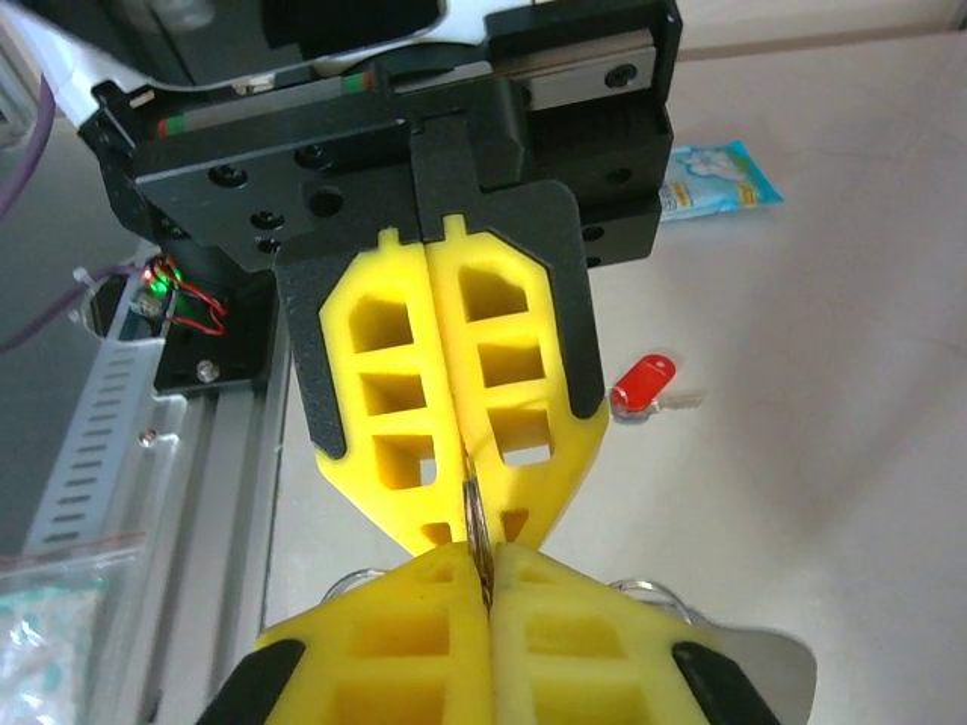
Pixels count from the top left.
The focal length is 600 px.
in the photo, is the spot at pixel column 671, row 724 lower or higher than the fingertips In the photo, the spot at pixel column 671, row 724 appears lower than the fingertips.
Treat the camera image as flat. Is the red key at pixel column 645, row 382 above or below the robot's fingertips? In the camera image, the red key at pixel column 645, row 382 is above the robot's fingertips.
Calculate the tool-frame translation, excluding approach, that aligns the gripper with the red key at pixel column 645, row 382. The gripper should go 9.3 cm to the right and 9.5 cm down.
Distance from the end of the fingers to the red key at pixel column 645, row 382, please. My estimate: 27.3 cm.
